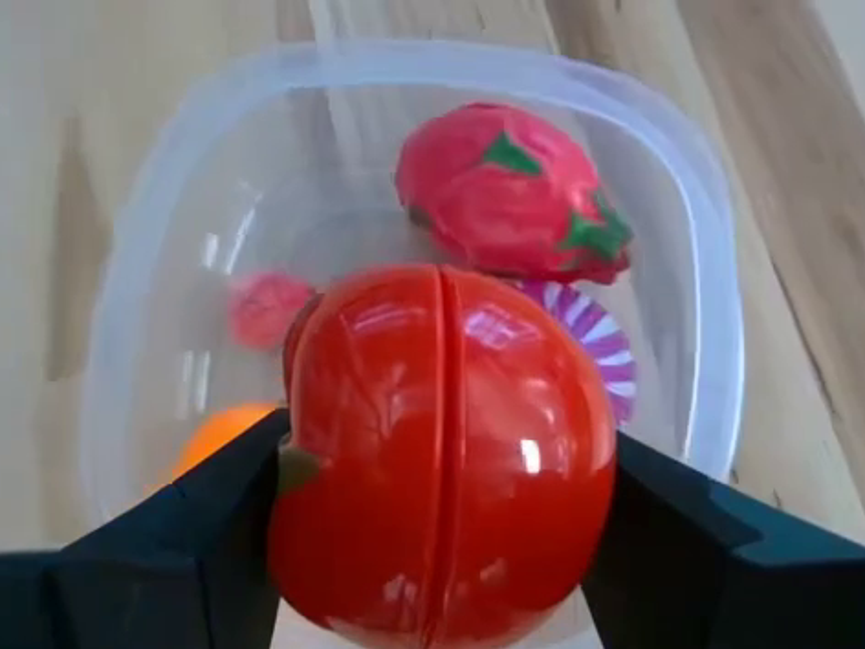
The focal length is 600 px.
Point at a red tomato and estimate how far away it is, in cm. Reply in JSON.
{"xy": [433, 539], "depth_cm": 7.0}
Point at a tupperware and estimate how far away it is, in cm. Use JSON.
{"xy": [262, 195], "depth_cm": 22.2}
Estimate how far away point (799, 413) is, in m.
0.184
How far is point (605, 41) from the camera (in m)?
0.216
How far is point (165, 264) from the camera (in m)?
0.223
